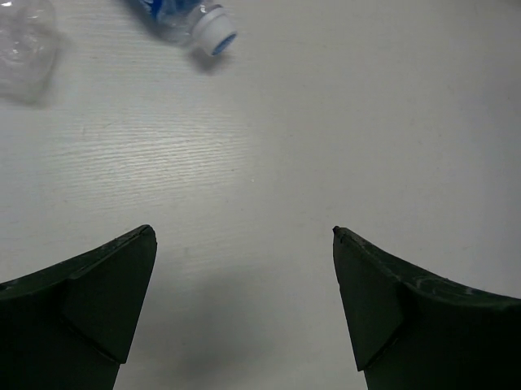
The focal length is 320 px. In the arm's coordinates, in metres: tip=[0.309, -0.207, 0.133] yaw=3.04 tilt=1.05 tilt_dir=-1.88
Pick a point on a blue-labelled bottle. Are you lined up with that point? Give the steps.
Blue-labelled bottle: pixel (199, 22)
Where the gripper would land if lowered vertically: (199, 235)
Offset right in the picture ≈ -0.012 m
Offset up in the picture ≈ 0.157 m
Picture right, in the arm's axes = (cos(yaw), sin(yaw)) = (cos(3.04), sin(3.04)) = (-0.995, 0.101)
Picture up, in the arm's axes = (-sin(yaw), cos(yaw)) = (-0.101, -0.995)
Move = offset right × picture right + offset up × picture up = -0.012 × (-0.995, 0.101) + 0.157 × (-0.101, -0.995) = (-0.004, -0.157) m
Goal = tip + move = (0.309, -0.207) + (-0.004, -0.157) = (0.305, -0.364) m
Distance to move = √((-0.004)² + (-0.157)²) = 0.157 m
Lined up (within 0.02 m)? 0.157 ≥ 0.02, so no
